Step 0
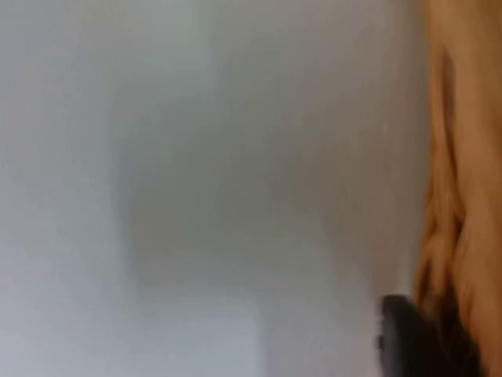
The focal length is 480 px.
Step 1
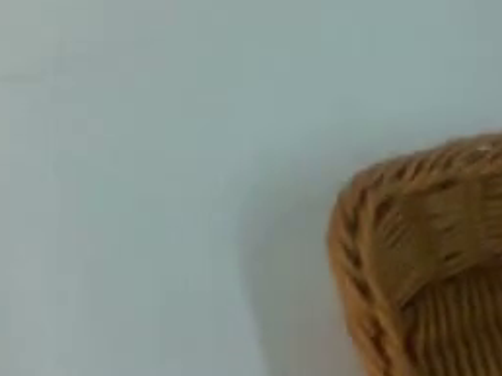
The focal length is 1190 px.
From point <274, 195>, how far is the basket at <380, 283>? 7.8 centimetres.
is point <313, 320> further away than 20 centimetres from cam Yes.
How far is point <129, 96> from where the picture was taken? 52.1 centimetres.
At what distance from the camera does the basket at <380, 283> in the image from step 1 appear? 45.0 centimetres.
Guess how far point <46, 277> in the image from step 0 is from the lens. 11.2 centimetres.
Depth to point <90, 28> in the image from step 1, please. 53.7 centimetres.
